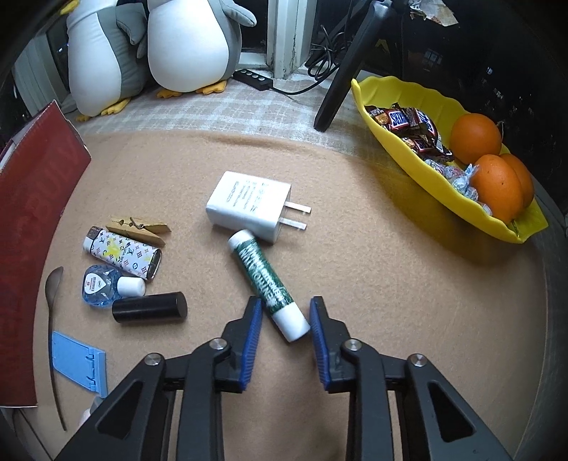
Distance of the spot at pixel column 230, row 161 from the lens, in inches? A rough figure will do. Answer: 7 inches
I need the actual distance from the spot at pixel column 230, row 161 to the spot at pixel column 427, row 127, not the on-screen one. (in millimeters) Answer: 183 millimeters
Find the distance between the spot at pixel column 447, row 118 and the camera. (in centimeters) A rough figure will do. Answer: 20 centimeters
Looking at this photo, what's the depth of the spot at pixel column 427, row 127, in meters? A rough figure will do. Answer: 0.15 meters
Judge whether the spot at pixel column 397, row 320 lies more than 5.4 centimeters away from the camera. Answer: yep
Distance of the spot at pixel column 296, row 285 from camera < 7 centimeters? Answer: nope
